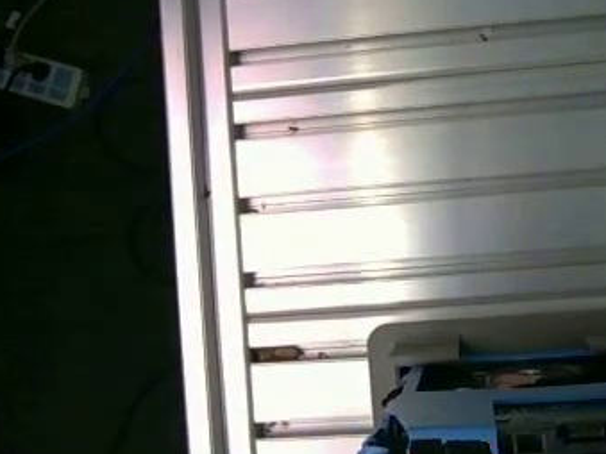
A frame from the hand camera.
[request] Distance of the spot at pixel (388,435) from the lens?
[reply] 22.5cm.
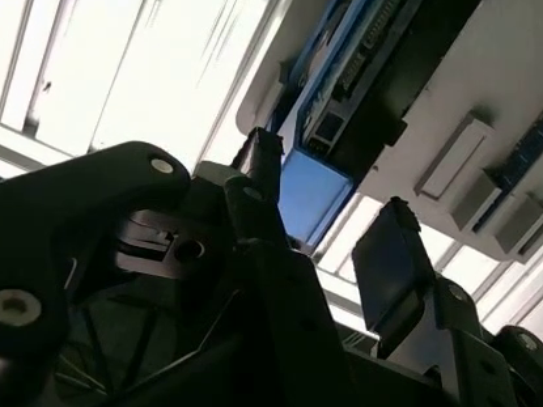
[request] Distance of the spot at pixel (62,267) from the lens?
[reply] 8.2cm.
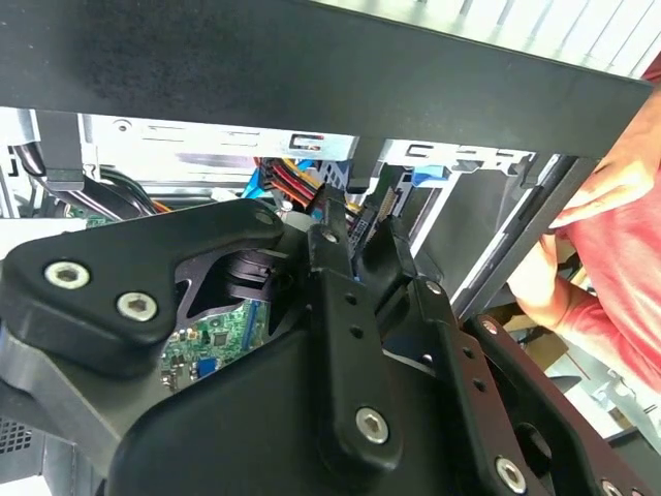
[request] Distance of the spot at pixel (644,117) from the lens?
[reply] 44.0cm.
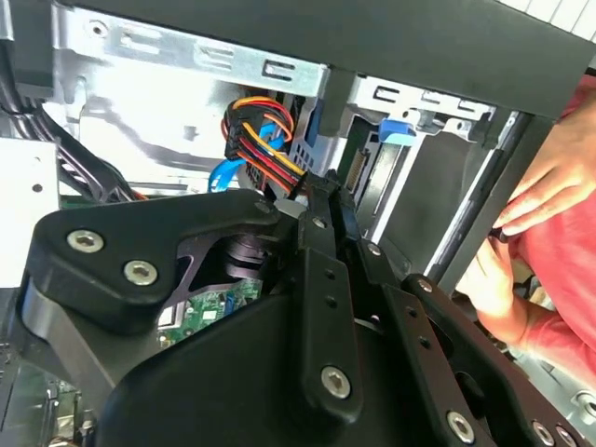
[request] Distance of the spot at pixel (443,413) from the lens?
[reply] 6.8cm.
